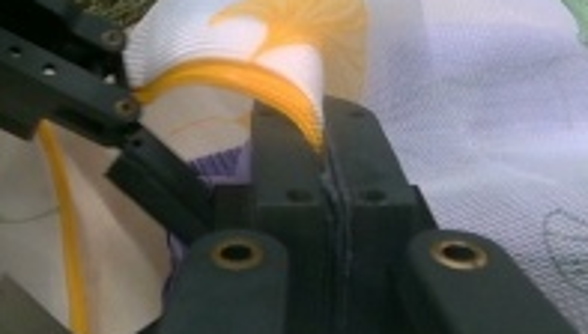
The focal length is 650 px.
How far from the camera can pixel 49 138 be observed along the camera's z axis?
10.83 inches

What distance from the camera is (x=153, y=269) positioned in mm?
236

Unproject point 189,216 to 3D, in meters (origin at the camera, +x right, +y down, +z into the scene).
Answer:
(-0.029, 0.013, 0.178)

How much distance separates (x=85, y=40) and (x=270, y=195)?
118 millimetres

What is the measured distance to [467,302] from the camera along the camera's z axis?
6.5 cm

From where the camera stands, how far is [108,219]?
0.249 meters

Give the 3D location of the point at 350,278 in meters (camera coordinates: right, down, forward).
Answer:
(0.007, 0.013, 0.081)

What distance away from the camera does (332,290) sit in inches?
3.27

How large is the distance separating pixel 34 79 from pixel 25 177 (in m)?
0.113

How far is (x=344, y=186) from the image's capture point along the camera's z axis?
85 mm

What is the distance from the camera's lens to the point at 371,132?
0.101 m

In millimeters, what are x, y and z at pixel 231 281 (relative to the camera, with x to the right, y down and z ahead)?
(-6, 12, 67)

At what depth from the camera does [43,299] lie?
232mm

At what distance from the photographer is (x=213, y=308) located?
0.206 feet

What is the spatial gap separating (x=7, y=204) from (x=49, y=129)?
0.123ft

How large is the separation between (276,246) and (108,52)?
0.420ft

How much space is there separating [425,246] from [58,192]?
21.5 centimetres
